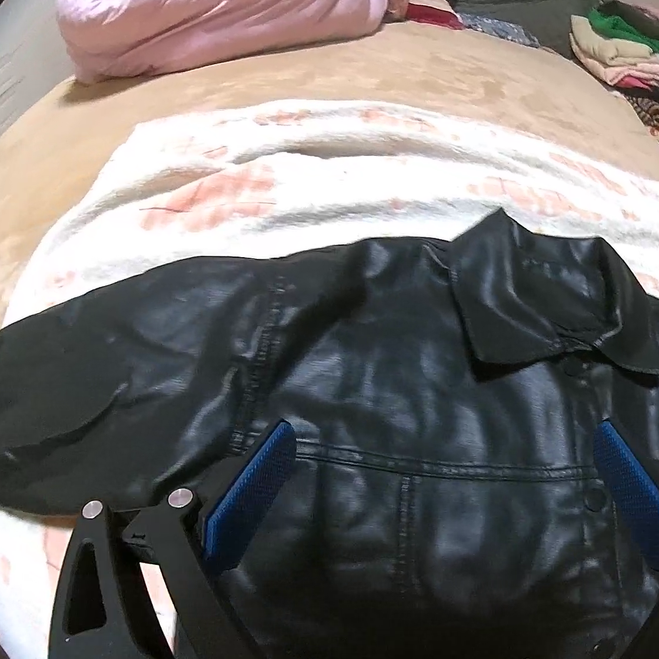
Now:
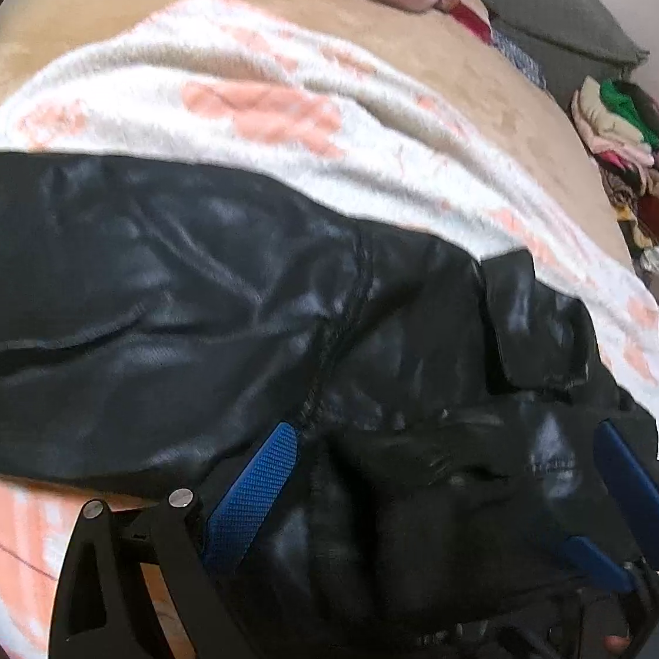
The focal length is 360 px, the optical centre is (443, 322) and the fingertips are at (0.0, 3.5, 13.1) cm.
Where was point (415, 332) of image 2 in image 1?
[359, 342]
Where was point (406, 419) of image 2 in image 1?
[355, 434]
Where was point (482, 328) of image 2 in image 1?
[455, 310]
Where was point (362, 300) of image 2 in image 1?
[275, 333]
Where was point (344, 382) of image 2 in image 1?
[278, 410]
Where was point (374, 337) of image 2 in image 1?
[306, 360]
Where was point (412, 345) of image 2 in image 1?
[356, 356]
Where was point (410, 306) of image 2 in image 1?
[349, 317]
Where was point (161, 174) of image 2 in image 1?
[123, 290]
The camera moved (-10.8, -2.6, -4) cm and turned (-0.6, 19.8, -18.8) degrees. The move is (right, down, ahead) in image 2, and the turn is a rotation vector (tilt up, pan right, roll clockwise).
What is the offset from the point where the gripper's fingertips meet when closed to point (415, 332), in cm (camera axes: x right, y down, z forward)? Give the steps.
In image 1: (359, 342)
Lens distortion: small
Without the rotation = (359, 342) rotated by (0.6, -19.8, 18.8) degrees = (211, 286)
Disparity in x = 211 − 415 = -204 px
Pixels from centre = 211 − 443 = -232 px
Depth = (focal length × move right − pixels from centre × move ahead) / disparity = (360 × (-10.8) − (-232) × (-4)) / (-204) = (-3888 − 928) / (-204) = -4816 / (-204) = 23.6 cm
Right of the camera = (x − centre x) × depth / focal length = (415 − 443) × 23.6 / 360 = -1.8 cm
Down from the camera = (y − centre y) × depth / focal length = (332 − 322) × 23.6 / 360 = 0.7 cm
Offset = (right, down, depth) − fingertips = (-1.8, 0.7, 23.6) − (0.0, 3.5, 13.1) = (-1.8, -2.8, 10.5) cm
Between the fingers? no
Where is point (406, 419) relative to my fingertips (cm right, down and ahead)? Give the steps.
In image 1: (355, 434)
Lens distortion: small
Without the rotation = (355, 434) rotated by (0.6, -19.8, 18.8) degrees = (168, 387)
Disparity in x = 168 − 406 = -238 px
Pixels from centre = 168 − 443 = -275 px
Depth = (focal length × move right − pixels from centre × move ahead) / disparity = (360 × (-10.8) − (-275) × (-4)) / (-238) = (-3888 − 1100) / (-238) = -4988 / (-238) = 21.0 cm
Right of the camera = (x − centre x) × depth / focal length = (406 − 443) × 21.0 / 360 = -2.2 cm
Down from the camera = (y − centre y) × depth / focal length = (419 − 322) × 21.0 / 360 = 5.7 cm
Offset = (right, down, depth) − fingertips = (-2.2, 5.7, 21.0) − (0.0, 3.5, 13.1) = (-2.2, 2.2, 7.9) cm
Between the fingers? no
